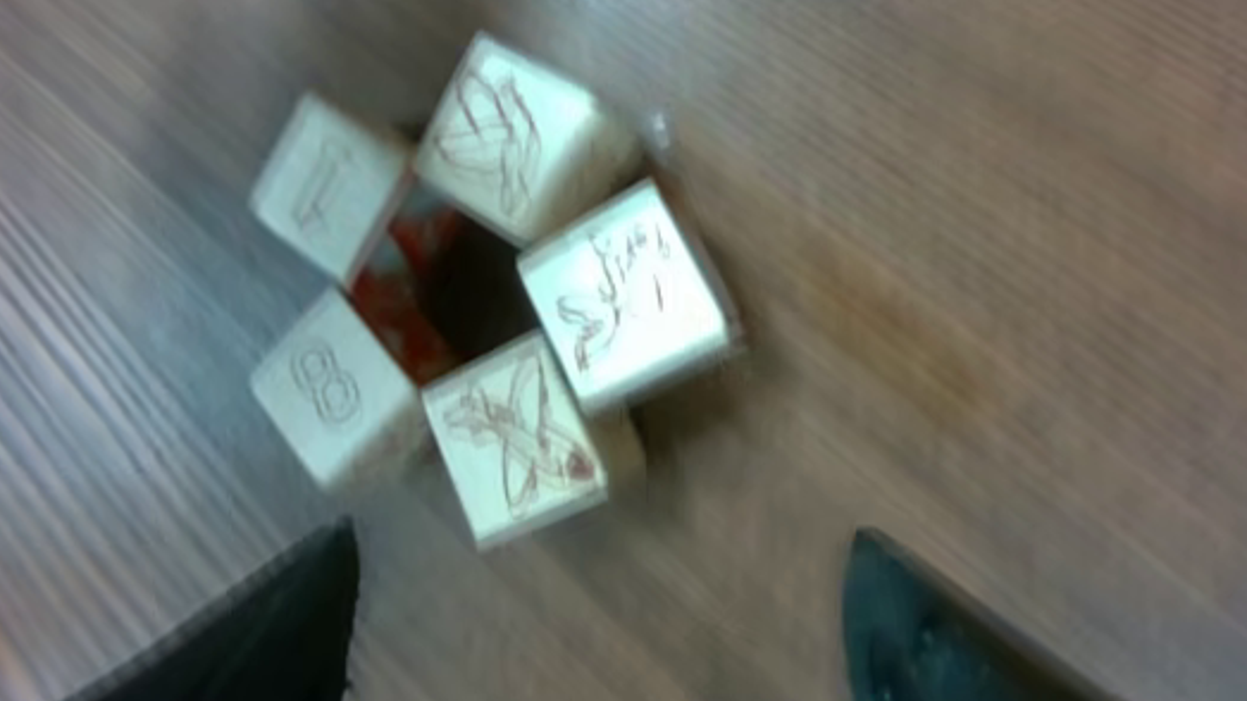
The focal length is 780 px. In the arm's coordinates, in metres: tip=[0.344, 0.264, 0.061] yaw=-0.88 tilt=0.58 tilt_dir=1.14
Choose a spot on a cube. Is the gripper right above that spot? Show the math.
Cube: pixel (537, 461)
Where the gripper would land: (693, 474)
Offset right in the image ≈ -0.024 m
Offset up in the image ≈ 0.006 m
Image right, in the arm's axes = (cos(yaw), sin(yaw)) = (cos(-0.88), sin(-0.88)) = (0.637, -0.771)
Image up, in the arm's axes = (-sin(yaw), cos(yaw)) = (0.771, 0.637)
Move = offset right * image right + offset up * image up = -0.024 * (0.637, -0.771) + 0.006 * (0.771, 0.637) = (-0.011, 0.022) m
Target = tip + move = (0.344, 0.264) + (-0.011, 0.022) = (0.333, 0.286) m
Length of the move = sqrt((-0.011)^2 + 0.022^2) = 0.025 m
Lined up (within 0.02 m)? 0.025 >= 0.02, so no
